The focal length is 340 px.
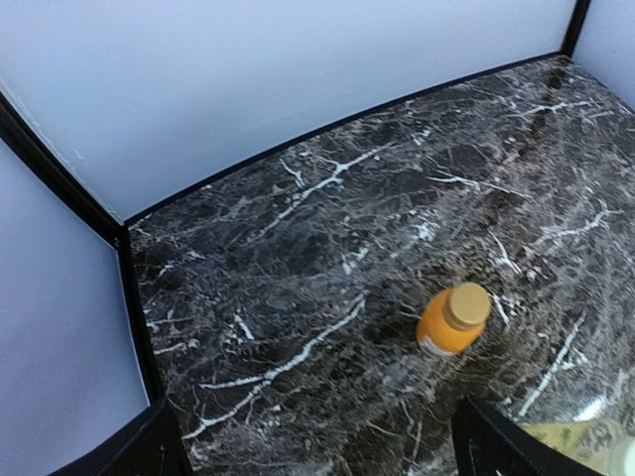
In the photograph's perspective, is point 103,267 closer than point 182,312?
No

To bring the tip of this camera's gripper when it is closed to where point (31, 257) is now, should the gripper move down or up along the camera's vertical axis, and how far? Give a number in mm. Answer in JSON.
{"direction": "up", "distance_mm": 33}

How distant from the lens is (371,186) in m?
0.486

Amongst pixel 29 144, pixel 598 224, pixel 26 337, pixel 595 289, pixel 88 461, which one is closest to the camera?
pixel 88 461

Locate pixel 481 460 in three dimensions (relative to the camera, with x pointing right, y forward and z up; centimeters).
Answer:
(4.8, 7.3, -6.2)

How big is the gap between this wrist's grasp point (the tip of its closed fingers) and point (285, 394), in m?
0.295

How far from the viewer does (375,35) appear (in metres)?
0.473

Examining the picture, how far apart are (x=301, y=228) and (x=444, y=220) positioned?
0.198 metres

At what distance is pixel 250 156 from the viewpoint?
22.40 inches

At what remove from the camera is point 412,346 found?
0.367 m

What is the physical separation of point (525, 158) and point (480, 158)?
3.41 inches

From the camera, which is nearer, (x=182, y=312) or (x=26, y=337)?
(x=26, y=337)

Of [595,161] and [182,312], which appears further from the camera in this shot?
[595,161]

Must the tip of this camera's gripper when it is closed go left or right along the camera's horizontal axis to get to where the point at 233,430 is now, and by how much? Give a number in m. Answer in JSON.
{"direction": "left", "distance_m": 0.090}

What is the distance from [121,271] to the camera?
51.3 cm

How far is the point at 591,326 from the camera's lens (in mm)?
332

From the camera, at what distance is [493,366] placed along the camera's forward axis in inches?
13.30

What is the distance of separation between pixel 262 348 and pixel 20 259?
0.989 feet

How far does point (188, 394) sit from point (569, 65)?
1.049m

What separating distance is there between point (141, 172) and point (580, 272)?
2.218 ft

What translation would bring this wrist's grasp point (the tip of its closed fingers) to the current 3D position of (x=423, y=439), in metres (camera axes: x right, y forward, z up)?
(0.121, 0.220, -0.164)

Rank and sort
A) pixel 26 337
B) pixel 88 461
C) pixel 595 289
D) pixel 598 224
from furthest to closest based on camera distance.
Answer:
pixel 598 224, pixel 595 289, pixel 26 337, pixel 88 461

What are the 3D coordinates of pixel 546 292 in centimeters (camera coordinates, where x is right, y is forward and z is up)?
(31.0, 36.8, -6.9)

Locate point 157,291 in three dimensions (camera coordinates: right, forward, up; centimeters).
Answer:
(-21.6, 44.8, -7.4)

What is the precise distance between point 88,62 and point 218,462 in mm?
505

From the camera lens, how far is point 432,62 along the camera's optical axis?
563 millimetres

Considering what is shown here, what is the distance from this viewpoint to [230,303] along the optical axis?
16.70 inches
